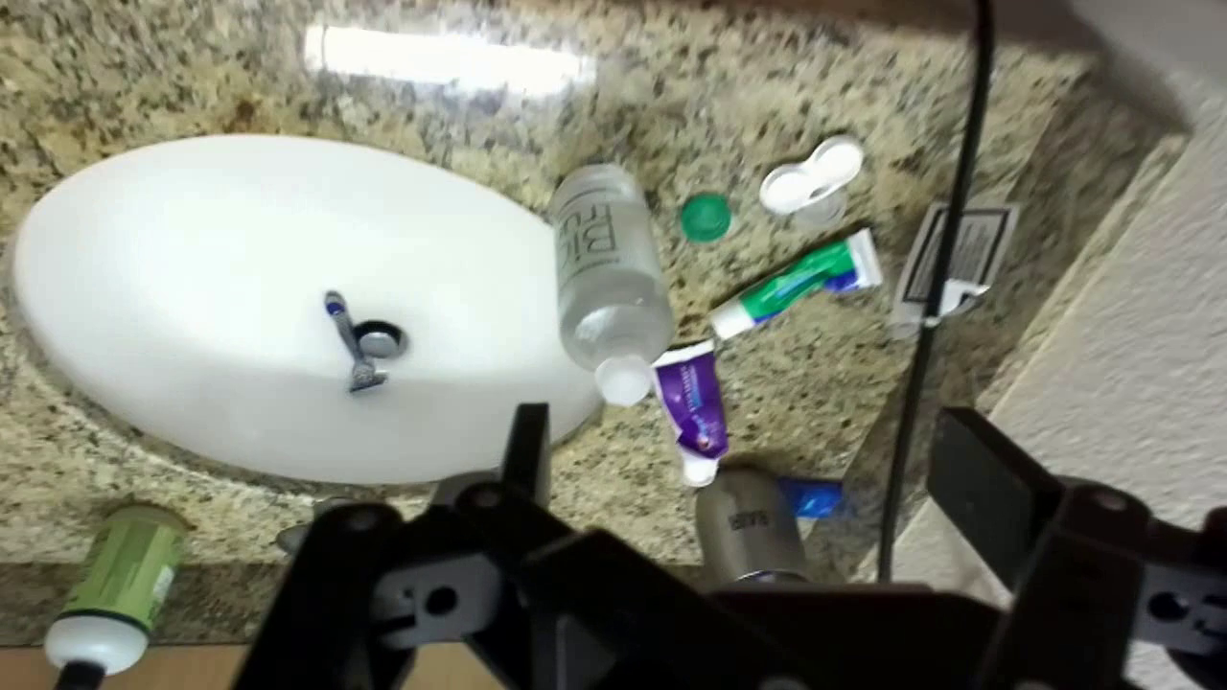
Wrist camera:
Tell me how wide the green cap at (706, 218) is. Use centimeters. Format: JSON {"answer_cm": 3.4}
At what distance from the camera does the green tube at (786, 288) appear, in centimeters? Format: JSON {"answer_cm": 46.8}
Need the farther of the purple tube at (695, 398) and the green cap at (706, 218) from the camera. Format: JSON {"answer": "purple tube"}
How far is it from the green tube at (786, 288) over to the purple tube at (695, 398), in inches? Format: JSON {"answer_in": 4.3}
